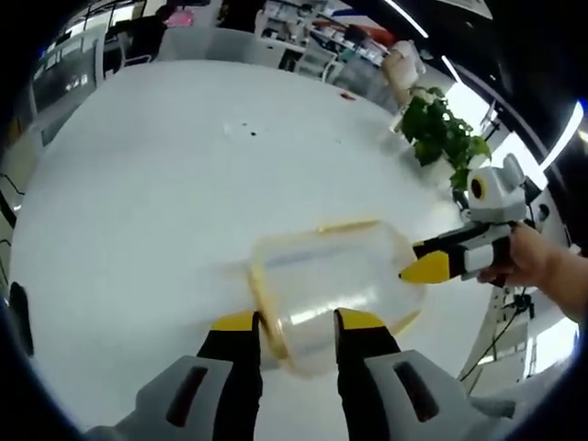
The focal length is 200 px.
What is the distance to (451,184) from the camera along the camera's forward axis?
0.520 meters

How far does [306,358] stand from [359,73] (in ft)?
10.521

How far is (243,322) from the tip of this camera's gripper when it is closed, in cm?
4.3

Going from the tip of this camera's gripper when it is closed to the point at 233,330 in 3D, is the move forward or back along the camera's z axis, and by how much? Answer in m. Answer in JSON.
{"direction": "back", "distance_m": 0.043}

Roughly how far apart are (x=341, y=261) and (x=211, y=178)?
20.0 centimetres

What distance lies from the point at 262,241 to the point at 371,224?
18.4 cm

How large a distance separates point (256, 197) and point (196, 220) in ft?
0.274

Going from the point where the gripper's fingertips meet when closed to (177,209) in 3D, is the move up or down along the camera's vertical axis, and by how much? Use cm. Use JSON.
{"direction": "up", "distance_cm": 6.4}

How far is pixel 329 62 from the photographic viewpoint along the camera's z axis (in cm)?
202.2

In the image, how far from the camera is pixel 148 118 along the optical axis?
0.812 ft

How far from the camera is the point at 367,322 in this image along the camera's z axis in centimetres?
8.6

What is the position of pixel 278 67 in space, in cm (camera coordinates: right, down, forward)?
(-27.1, -208.1, 202.6)

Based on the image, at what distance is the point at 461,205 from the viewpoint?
604 millimetres

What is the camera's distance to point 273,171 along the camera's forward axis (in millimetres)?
284

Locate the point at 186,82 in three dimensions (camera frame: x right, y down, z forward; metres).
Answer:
(-0.309, -0.381, 0.364)

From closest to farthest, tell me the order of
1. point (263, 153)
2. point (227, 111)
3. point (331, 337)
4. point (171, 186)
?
point (331, 337)
point (171, 186)
point (263, 153)
point (227, 111)

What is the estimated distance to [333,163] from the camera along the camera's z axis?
0.361m

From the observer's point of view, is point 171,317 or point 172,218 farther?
point 172,218

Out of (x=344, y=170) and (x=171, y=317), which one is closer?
(x=171, y=317)

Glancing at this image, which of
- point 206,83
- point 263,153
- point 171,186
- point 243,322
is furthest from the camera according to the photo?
point 206,83

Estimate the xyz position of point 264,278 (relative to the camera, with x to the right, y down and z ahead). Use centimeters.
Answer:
(-3.6, 5.9, 19.3)

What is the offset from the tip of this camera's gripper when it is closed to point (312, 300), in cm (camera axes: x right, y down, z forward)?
(1.8, 3.5, 7.4)

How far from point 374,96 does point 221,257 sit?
1.573 meters

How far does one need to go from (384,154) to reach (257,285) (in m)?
0.503

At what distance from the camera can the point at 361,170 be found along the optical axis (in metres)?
0.393

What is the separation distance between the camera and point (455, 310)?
0.930 ft

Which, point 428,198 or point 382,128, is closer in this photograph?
point 428,198
